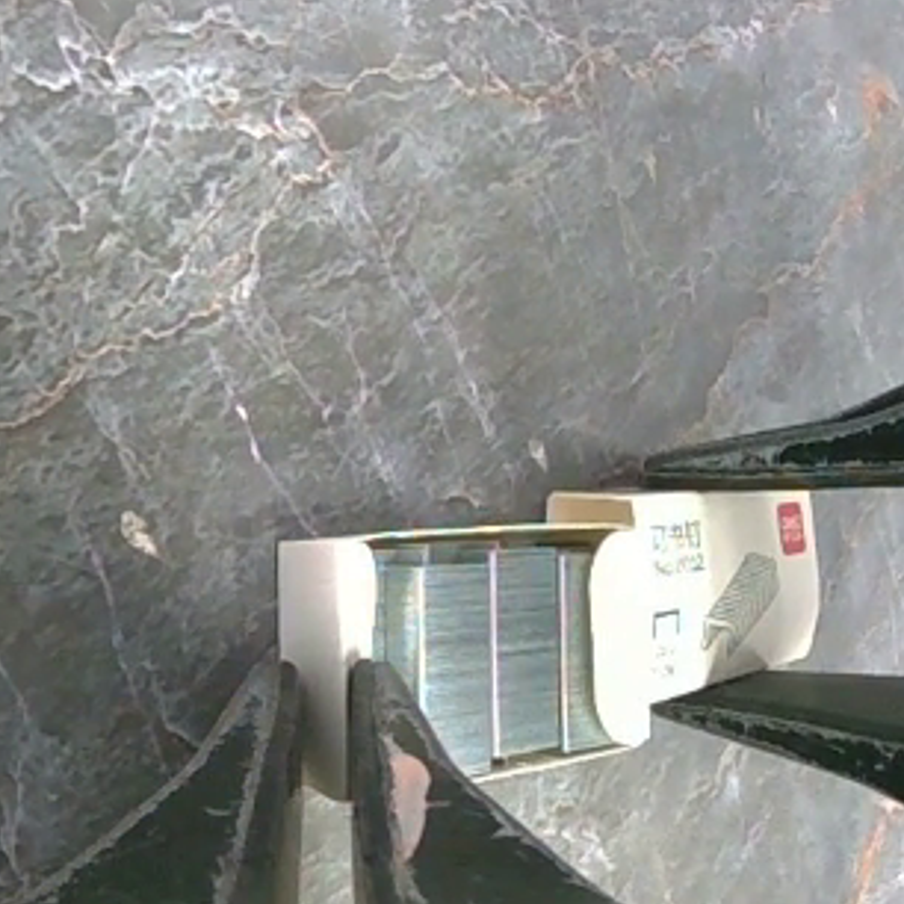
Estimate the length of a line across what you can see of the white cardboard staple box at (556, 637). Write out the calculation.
Real size ≈ 3.2 cm
Edge pixels: (536, 524), (578, 760)
Size in the image = √((578 − 536)² + (760 − 524)²) = 240 px
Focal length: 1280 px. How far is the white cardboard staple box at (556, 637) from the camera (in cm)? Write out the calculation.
Distance from the camera = focal length × real size / size in the image = 1280 × 3.2 / 240 = 17.1 cm
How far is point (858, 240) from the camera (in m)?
0.27
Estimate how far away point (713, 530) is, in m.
0.19
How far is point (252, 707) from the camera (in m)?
0.13
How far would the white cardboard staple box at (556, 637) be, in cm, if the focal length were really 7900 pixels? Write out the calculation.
Distance from the camera = focal length × real size / size in the image = 7900 × 3.2 / 240 = 105.3 cm
